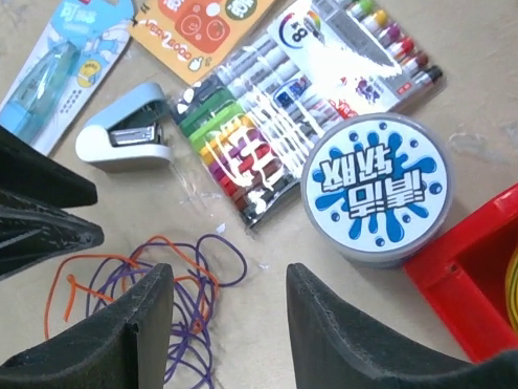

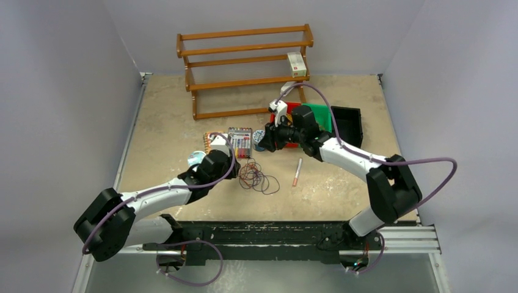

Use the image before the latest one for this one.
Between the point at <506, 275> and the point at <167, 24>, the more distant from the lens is the point at <167, 24>.
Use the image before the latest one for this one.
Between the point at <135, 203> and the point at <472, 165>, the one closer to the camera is the point at <472, 165>.
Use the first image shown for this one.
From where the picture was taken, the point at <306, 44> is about 28cm away.
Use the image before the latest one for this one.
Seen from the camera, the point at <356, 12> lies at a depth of 28cm.
